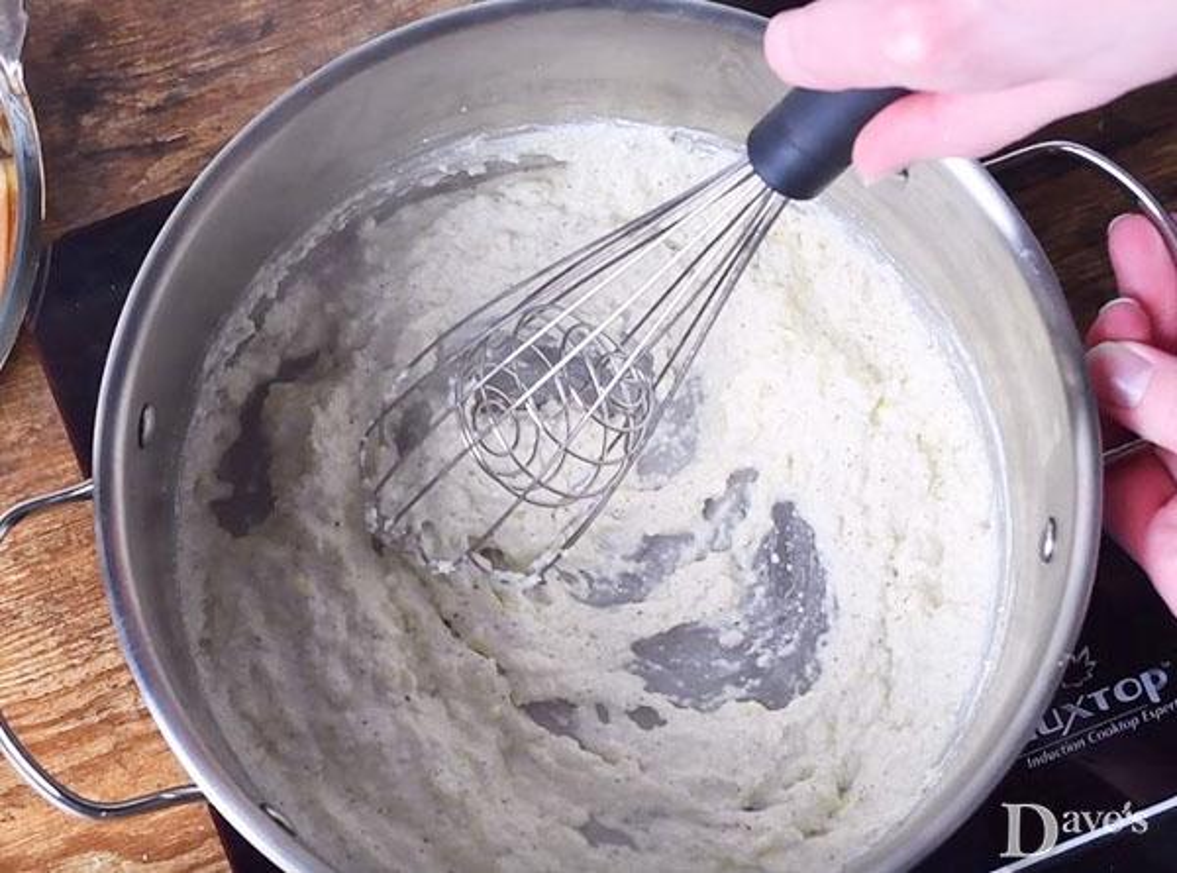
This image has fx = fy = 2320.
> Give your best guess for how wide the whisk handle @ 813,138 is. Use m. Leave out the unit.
0.023
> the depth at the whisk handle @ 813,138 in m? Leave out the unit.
0.551
